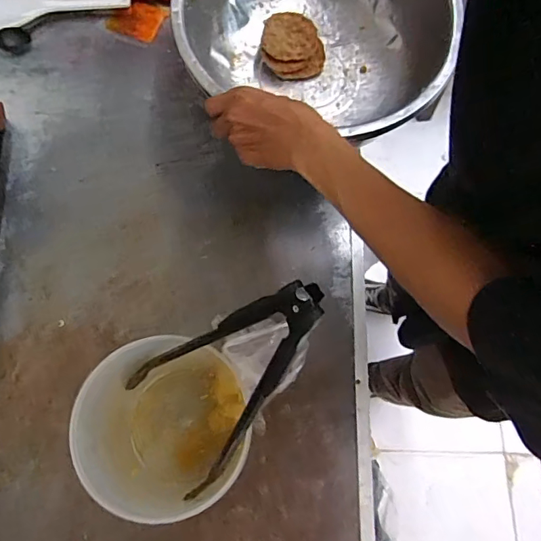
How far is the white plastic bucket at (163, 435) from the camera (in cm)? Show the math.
Endpoints: (159, 335), (159, 525)
Actual size ≈ 20.0 cm
Size in the image = 525 − 335 = 190 px
Focal length ≈ 480 px
Distance = focal length × actual size ÷ size in the image = 480 × 20.0 ÷ 190 = 50.5 cm
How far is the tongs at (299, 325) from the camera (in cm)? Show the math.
Endpoints: (129, 389), (315, 283)
Actual size ≈ 18.7 cm
Size in the image = √((315 − 129)² + (389 − 283)²) = 214 px
Distance = focal length × actual size ÷ size in the image = 480 × 18.7 ÷ 214 = 41.9 cm
